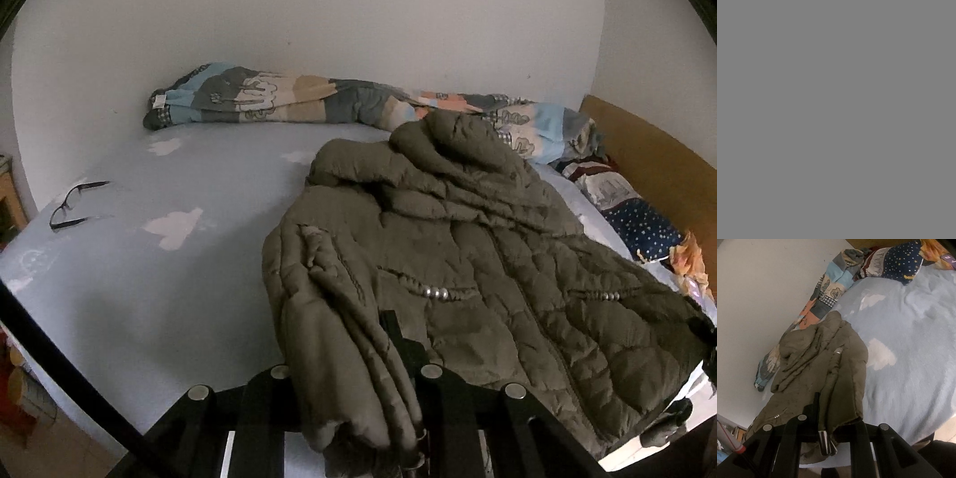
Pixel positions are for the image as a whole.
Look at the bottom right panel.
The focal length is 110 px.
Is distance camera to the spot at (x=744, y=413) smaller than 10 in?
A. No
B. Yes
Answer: A
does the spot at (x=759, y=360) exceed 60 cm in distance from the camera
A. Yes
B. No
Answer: A
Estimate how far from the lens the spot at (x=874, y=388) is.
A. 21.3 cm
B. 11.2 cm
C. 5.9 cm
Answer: A
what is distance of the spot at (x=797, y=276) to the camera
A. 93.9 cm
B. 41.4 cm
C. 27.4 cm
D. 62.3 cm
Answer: A
